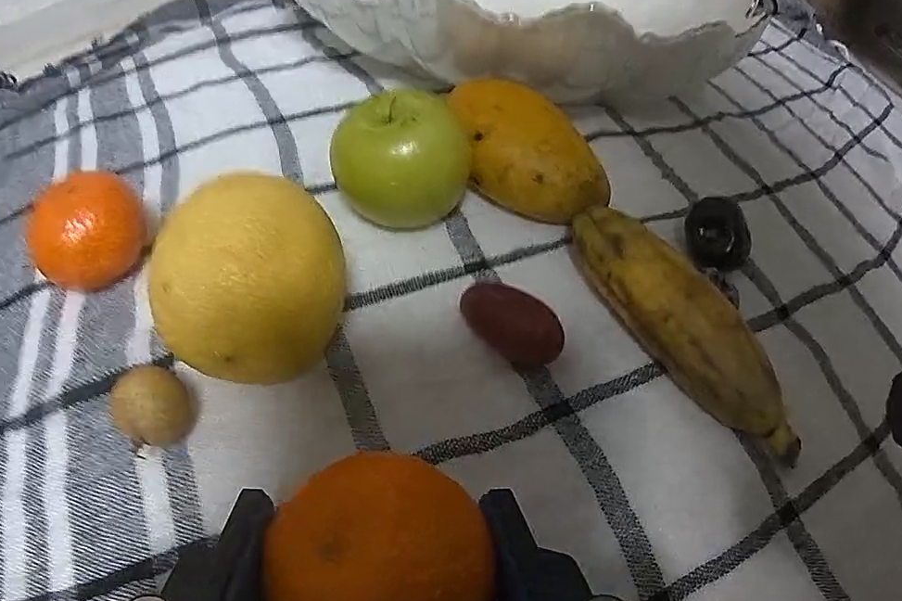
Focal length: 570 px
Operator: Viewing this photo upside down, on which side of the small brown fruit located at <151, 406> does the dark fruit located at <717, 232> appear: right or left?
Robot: left
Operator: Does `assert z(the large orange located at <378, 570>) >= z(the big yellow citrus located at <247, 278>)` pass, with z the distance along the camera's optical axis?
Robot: no
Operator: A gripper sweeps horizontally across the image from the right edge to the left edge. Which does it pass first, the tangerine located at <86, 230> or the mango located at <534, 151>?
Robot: the mango
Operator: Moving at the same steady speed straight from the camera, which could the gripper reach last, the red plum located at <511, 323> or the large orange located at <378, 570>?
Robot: the red plum
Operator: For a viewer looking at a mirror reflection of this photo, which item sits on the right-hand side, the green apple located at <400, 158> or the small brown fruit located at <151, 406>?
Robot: the small brown fruit
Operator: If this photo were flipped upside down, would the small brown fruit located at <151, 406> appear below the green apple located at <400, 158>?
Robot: no
